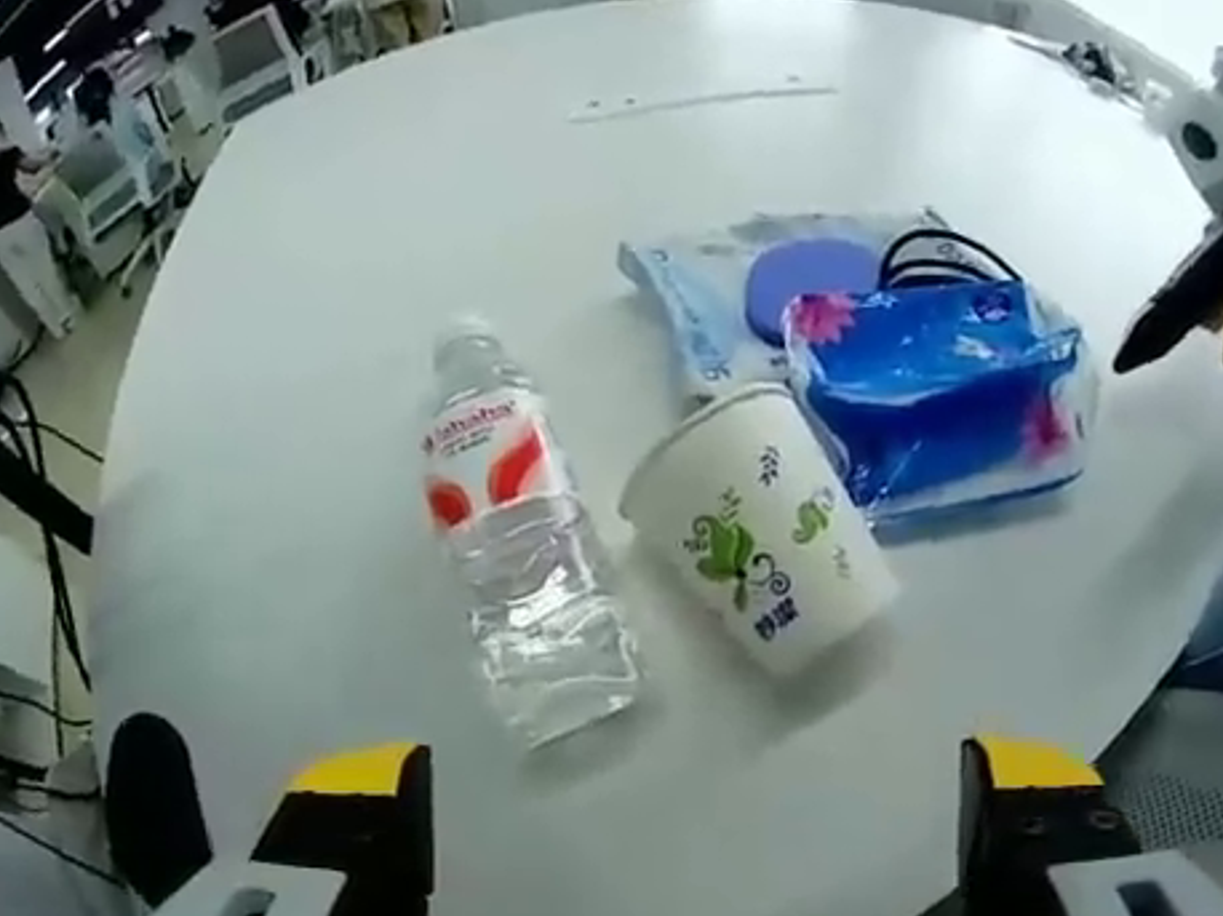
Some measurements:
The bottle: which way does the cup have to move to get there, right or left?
Left.
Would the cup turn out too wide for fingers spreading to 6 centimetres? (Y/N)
Y.
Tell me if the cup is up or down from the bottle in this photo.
Up.
